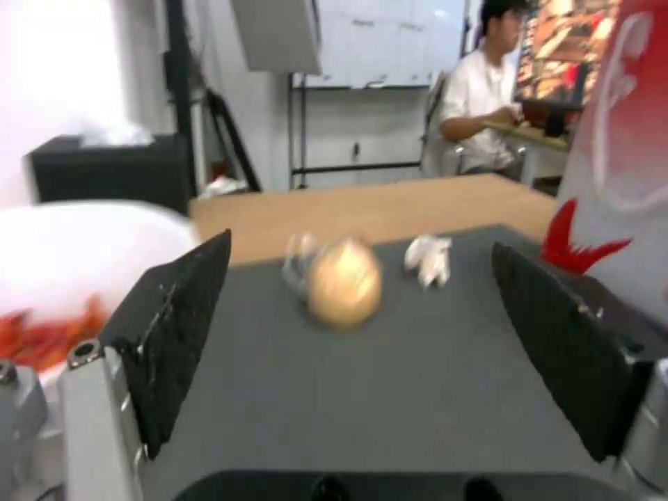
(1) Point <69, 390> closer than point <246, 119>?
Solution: Yes
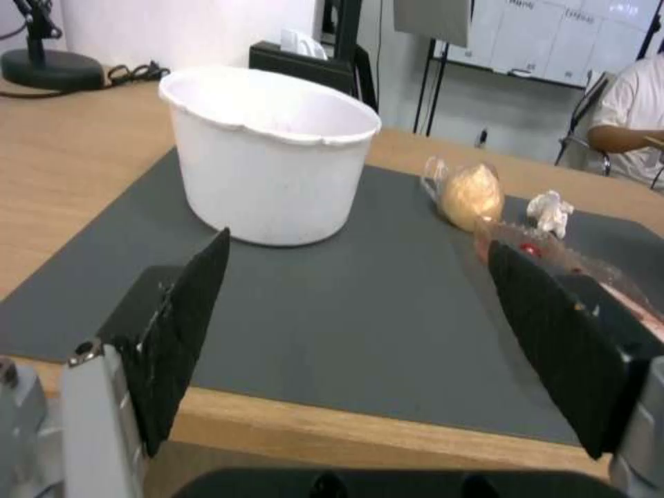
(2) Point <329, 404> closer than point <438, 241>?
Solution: Yes
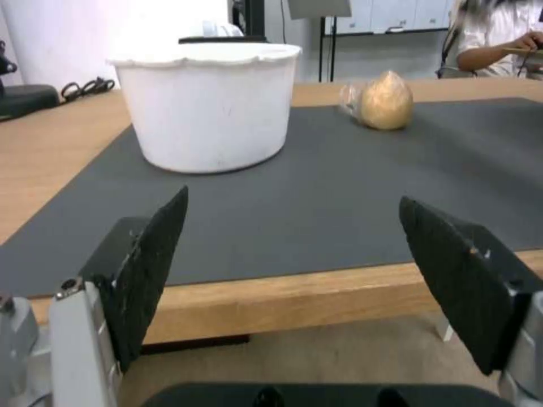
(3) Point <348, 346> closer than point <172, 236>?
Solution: No
